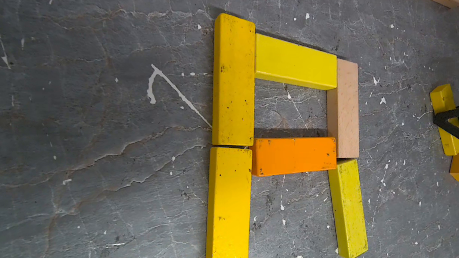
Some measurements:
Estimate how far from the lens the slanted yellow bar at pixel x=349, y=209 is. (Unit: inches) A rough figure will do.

9 in

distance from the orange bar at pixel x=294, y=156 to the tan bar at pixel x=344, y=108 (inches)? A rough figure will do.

3 in

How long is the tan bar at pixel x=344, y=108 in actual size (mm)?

88 mm

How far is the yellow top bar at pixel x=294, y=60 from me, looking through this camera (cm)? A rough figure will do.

21 cm

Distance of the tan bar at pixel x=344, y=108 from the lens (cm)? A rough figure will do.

24 cm

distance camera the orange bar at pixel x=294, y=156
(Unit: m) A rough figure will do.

0.21 m

